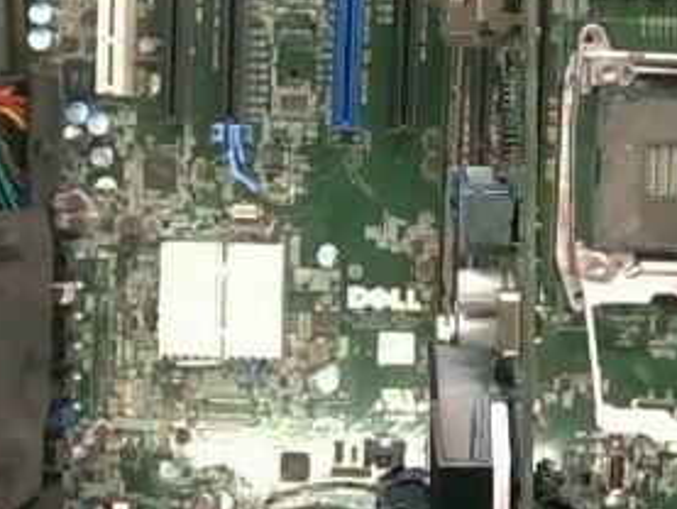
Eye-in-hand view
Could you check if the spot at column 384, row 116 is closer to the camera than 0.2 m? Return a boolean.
False
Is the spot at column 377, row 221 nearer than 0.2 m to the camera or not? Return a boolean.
False
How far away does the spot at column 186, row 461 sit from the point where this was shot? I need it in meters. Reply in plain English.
Roughly 0.36 m from the viewpoint.
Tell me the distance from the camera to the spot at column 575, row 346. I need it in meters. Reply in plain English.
I'd say 0.35 m.
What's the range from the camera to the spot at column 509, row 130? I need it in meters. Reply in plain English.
Depth: 0.34 m.
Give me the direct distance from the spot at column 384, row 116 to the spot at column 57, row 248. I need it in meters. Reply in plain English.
Best guess: 0.13 m.
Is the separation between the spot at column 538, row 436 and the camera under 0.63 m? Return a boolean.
True
